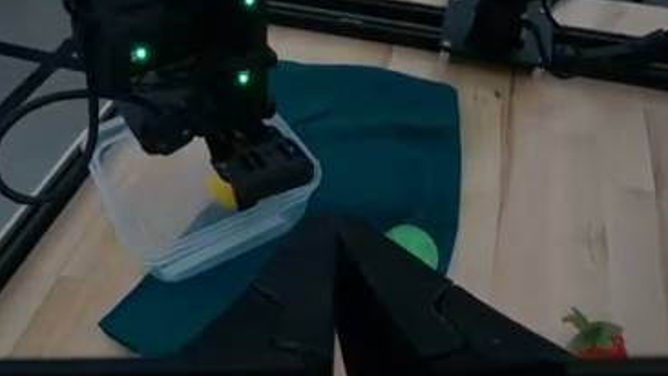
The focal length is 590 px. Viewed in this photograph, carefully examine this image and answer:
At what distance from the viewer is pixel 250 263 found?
1.687 feet

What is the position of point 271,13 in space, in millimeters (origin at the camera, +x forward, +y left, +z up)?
(779, 86, 235)

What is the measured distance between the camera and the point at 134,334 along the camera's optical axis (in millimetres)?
458

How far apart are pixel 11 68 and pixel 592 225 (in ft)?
7.502

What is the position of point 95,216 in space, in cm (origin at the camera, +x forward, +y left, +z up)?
(55.0, 22.8, -2.7)

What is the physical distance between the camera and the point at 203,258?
50.0 centimetres

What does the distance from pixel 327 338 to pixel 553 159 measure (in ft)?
1.985

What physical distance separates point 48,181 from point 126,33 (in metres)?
0.275

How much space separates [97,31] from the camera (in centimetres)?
34.1

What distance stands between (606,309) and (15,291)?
0.494 meters

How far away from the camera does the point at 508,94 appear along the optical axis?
2.282 feet

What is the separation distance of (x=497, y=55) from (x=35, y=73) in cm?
202.5

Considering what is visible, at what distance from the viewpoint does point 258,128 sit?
452mm

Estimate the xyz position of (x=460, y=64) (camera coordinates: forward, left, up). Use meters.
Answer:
(0.727, -0.153, 0.151)

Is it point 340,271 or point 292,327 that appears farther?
point 340,271

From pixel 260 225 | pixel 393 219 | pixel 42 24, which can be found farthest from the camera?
pixel 42 24

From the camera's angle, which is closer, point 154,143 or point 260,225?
point 154,143

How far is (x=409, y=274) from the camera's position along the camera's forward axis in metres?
0.080

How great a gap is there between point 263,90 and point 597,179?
35.9 centimetres

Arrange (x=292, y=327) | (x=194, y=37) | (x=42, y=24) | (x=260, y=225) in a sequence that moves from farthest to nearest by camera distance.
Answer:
(x=42, y=24) → (x=260, y=225) → (x=194, y=37) → (x=292, y=327)

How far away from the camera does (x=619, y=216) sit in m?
0.579

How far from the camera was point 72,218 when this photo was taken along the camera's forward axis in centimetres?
54.7
